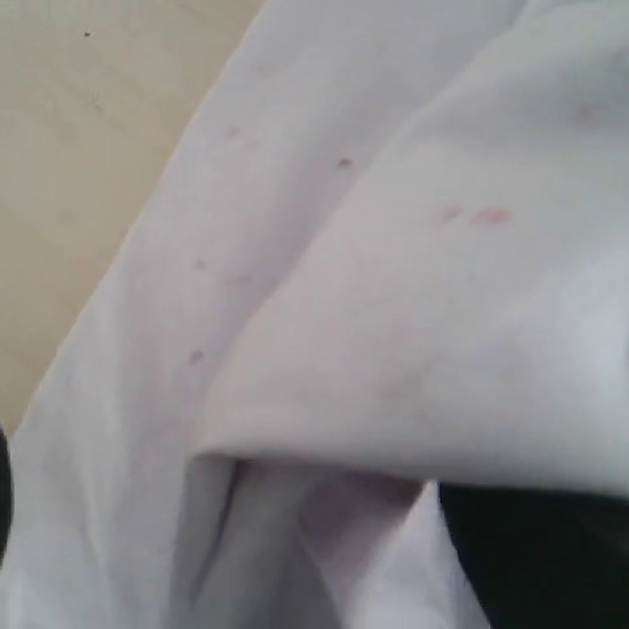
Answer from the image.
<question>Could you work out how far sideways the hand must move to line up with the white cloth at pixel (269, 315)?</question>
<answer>Maybe 1.3cm right.</answer>
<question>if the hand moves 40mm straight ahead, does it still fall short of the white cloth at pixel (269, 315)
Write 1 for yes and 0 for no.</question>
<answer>1</answer>
